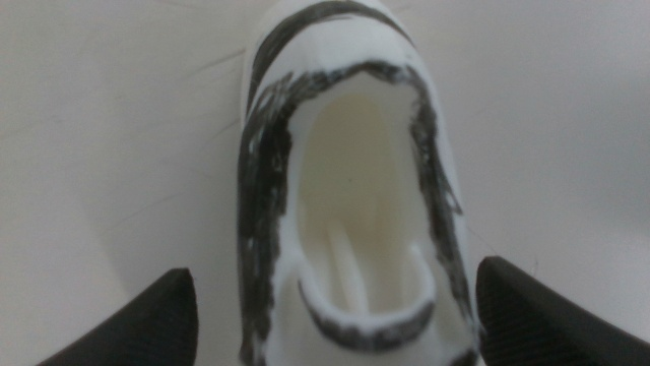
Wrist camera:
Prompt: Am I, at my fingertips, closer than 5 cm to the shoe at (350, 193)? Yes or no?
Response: yes

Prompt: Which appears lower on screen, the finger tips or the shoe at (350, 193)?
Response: the finger tips

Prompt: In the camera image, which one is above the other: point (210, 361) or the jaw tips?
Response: the jaw tips

